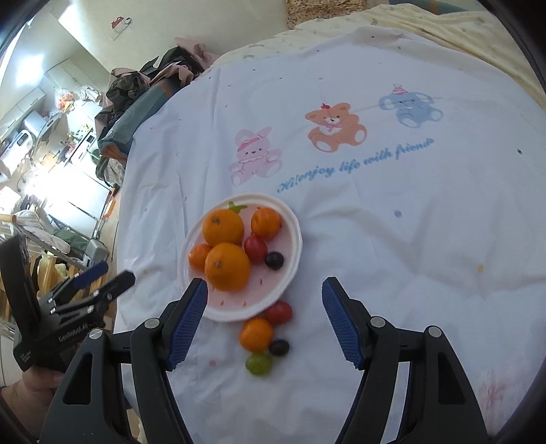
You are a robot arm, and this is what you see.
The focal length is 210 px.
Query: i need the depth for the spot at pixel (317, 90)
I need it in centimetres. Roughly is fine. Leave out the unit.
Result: 40
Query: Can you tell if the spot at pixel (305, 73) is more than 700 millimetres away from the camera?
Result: No
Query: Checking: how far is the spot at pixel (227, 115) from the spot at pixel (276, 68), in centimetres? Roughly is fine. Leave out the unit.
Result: 27
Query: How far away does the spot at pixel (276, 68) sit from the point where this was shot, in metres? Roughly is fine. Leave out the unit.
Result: 0.54
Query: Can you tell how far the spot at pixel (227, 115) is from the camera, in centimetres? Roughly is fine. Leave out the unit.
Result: 49
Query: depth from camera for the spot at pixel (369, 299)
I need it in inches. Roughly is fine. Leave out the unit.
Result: 8
